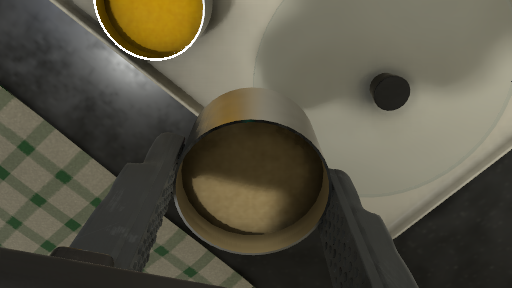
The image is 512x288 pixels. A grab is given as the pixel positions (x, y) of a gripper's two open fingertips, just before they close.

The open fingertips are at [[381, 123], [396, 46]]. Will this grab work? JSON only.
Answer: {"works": true}

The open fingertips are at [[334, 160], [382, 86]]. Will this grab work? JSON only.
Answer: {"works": false, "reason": "finger_hits_object"}

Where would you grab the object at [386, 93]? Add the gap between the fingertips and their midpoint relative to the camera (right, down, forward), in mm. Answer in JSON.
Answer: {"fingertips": [[359, 110], [410, 61]], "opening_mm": 46, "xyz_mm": [89, -40, 250]}

